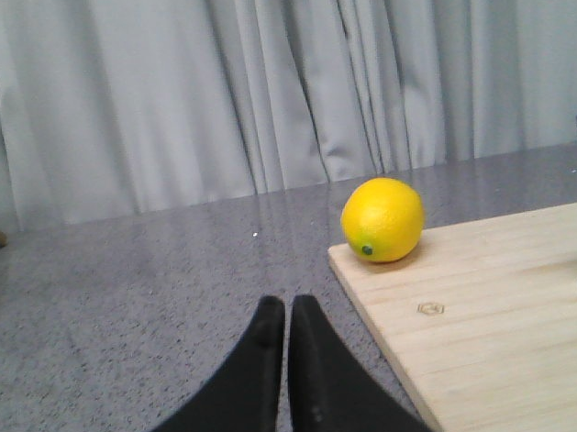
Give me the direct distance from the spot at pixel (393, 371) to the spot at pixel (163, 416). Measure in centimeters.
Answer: Roughly 13.9 centimeters.
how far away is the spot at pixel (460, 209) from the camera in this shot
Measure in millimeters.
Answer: Roughly 537 millimeters from the viewpoint.
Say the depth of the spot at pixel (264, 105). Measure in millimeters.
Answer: Roughly 699 millimeters.
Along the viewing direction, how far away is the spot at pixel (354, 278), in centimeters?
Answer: Maybe 36.2 centimeters.
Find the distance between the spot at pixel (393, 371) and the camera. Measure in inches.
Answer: Close to 10.9 inches.
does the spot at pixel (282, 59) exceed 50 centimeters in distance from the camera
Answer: Yes
